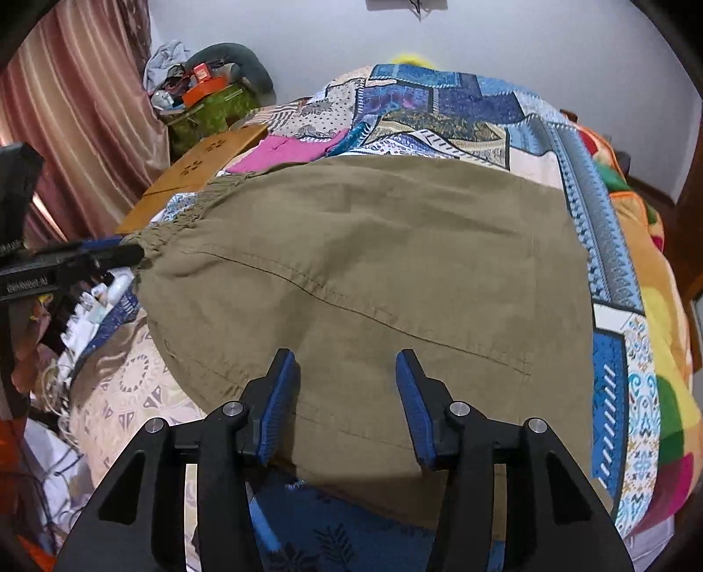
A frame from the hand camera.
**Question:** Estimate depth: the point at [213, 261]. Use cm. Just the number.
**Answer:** 15.1

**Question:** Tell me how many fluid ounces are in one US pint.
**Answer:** 16 fluid ounces

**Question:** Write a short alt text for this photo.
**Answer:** A black gripper with blue pads in front of an olive-brown garment laid on a patchwork bedspread.

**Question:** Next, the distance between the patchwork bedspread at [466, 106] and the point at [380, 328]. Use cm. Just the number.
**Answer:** 62.1

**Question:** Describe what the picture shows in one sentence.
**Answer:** A piece of olive-brown cloth with visible seams lies on a colourful patchwork-covered bed, with black gripper jaws in the foreground and a striped curtain in the background.

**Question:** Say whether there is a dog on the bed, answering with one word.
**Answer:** No

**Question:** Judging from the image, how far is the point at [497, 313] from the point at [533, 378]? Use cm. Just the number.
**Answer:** 4.2

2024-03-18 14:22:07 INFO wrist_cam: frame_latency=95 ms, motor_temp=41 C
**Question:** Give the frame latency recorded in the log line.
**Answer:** 95 ms

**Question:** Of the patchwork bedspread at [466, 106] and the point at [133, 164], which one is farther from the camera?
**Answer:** point at [133, 164]

